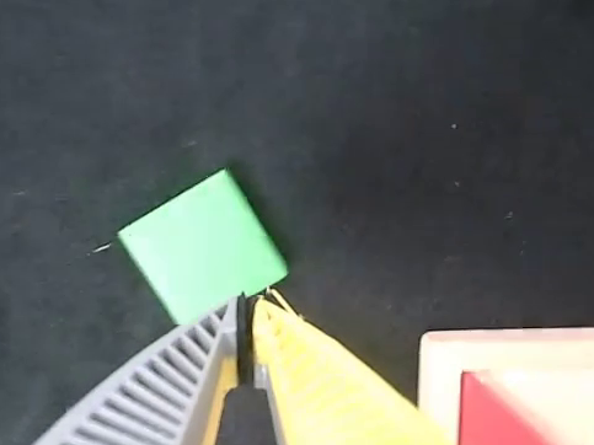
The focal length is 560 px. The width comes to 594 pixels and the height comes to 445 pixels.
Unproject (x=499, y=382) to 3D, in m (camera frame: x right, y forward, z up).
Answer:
(0.061, 0.171, -0.048)

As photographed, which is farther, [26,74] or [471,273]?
[471,273]

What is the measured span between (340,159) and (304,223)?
2.1cm

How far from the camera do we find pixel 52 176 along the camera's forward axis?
0.506 ft

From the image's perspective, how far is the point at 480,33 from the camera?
0.502 ft

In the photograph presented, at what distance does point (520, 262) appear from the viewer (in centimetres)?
16.9

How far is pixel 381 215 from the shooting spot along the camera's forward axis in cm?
16.3

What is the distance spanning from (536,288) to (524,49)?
0.226ft

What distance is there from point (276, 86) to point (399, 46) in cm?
3.5

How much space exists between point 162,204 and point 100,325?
4.2cm

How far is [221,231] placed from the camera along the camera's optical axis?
0.497ft

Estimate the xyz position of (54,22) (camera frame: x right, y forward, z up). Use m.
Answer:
(-0.063, 0.145, 0.052)

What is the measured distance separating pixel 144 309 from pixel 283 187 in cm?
5.5

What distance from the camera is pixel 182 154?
155mm

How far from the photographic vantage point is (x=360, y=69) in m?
0.153

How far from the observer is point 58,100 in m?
0.150

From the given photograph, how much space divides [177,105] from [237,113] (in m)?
0.017

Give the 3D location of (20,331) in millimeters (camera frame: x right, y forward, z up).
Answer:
(-82, 163, -32)

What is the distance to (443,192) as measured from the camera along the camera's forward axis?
6.39 inches
